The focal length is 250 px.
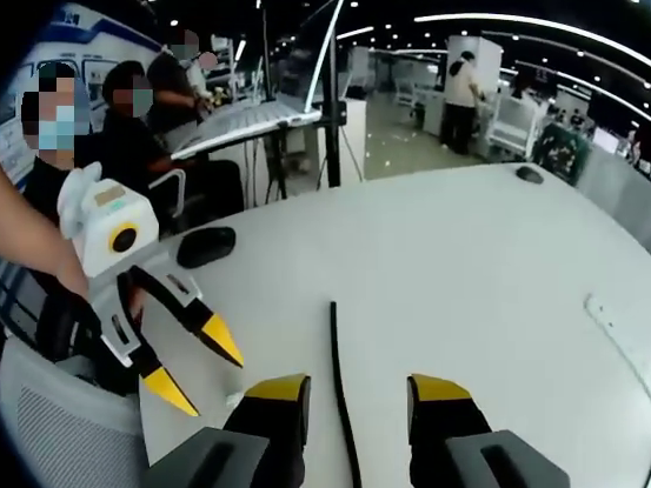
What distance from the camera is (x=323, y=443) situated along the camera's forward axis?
0.15 meters

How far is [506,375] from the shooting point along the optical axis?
172 millimetres

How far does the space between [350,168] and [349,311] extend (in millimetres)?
1620

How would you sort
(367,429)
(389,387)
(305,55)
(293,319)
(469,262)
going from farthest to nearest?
(305,55), (469,262), (293,319), (389,387), (367,429)

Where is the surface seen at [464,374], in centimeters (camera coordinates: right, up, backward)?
(12.9, -12.3, -18.4)

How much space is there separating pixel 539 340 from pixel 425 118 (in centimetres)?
399.8

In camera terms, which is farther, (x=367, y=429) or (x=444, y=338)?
(x=444, y=338)

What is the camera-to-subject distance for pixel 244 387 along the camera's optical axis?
0.20 meters

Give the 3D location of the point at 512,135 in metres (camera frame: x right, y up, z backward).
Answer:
(1.788, 1.107, -1.760)

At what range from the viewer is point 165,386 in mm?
138

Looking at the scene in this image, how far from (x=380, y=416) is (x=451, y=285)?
0.18 metres

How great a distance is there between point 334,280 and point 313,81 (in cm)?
30.7

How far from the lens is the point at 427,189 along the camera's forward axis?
1.539ft

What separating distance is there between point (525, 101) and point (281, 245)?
264.8 cm

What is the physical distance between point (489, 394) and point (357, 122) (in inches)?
70.89

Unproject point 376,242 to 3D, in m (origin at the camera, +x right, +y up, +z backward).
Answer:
(0.071, 0.002, -0.345)

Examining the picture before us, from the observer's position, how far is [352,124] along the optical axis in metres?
1.63

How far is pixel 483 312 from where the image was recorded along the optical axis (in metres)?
0.24

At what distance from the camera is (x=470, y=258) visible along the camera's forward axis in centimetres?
30.7

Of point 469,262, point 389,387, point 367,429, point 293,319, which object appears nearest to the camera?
point 367,429

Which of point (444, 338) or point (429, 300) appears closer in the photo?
point (444, 338)

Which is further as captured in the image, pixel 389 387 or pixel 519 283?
pixel 519 283

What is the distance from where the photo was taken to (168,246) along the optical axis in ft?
1.22
